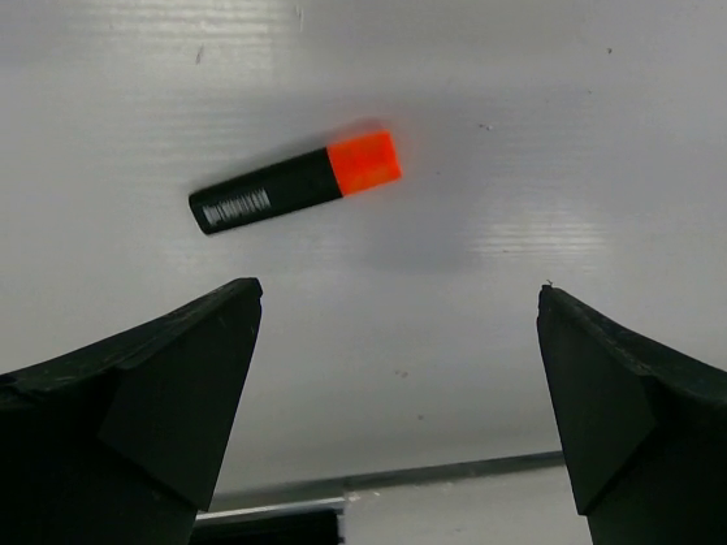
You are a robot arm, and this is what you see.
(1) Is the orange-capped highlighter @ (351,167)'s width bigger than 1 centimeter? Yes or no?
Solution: yes
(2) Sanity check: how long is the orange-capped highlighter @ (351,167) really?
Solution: approx. 10.3 centimeters
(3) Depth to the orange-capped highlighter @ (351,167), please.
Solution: approx. 25.2 centimeters
